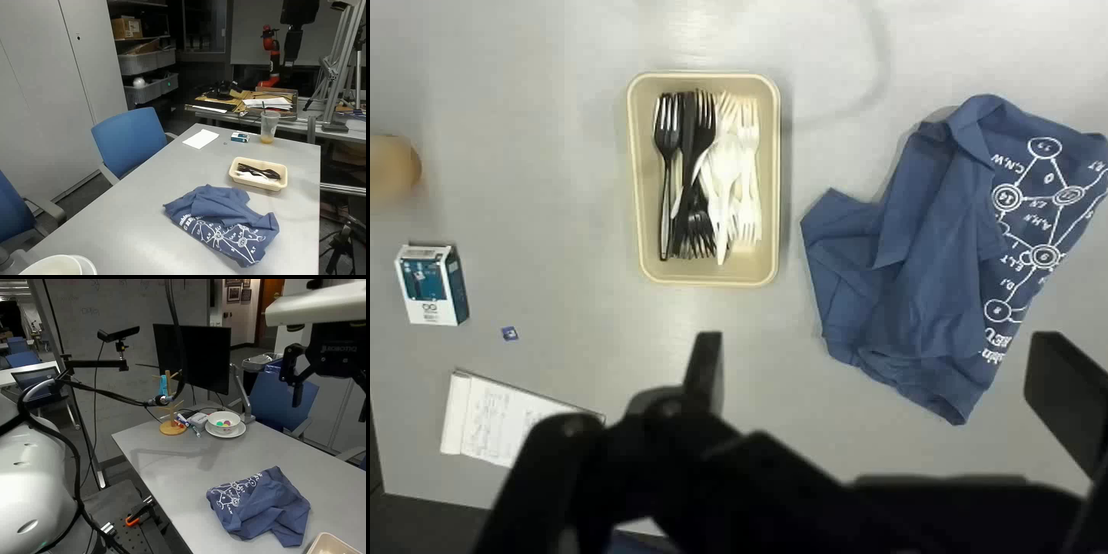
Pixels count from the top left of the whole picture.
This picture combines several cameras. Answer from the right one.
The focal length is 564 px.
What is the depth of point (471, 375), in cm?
75.4
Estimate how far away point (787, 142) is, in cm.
60.9
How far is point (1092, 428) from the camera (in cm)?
12.8
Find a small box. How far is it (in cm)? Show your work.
Position in the image: (427, 284)
Opposite edges: (424, 243), (440, 325)
Apparent size = √((440 − 424)² + (325 − 243)²) = 84 px
True size ≈ 10.4 cm
Depth = focal length × true size / apparent size = 564 × 10.4 / 84 = 69.8 cm
